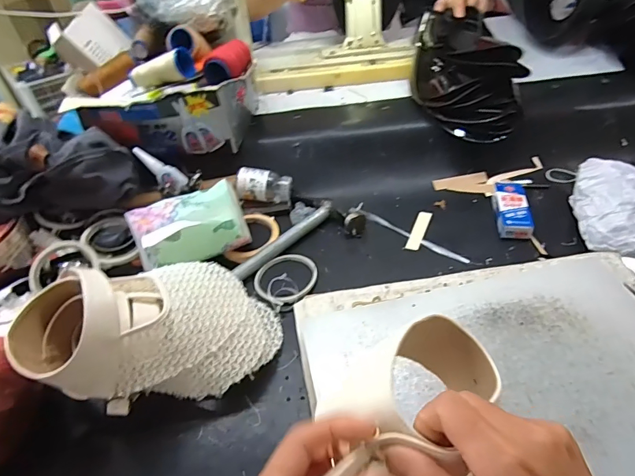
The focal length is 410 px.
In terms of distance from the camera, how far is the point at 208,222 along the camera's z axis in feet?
1.787

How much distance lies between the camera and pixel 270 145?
0.704 m

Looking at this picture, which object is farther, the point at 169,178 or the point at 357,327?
the point at 169,178

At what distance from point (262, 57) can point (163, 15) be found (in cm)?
34.5

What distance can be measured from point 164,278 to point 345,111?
1.557 ft

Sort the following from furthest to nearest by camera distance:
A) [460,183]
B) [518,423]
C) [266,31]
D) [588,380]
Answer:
1. [266,31]
2. [460,183]
3. [588,380]
4. [518,423]

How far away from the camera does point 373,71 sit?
82.9 cm

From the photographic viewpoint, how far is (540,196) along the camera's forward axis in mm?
654

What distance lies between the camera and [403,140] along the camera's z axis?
0.695 m

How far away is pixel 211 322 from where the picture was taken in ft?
1.445

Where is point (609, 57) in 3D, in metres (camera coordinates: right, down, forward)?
(0.566, -0.350, 0.822)

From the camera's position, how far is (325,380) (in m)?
0.409

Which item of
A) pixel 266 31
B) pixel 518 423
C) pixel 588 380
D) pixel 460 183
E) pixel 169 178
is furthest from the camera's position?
pixel 266 31

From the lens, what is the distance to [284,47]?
3.414 ft

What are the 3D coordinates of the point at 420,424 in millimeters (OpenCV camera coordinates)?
(57, 104, 228)

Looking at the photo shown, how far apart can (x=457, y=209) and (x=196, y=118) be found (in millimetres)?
425

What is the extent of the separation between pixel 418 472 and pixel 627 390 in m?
0.283

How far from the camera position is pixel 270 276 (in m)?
0.572

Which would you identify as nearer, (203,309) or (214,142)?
(203,309)

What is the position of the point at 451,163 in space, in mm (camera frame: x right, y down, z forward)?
(223, -124, 698)

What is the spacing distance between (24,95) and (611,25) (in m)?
1.780

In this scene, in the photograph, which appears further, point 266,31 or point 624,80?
point 266,31

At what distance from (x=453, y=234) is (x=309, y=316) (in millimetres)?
260
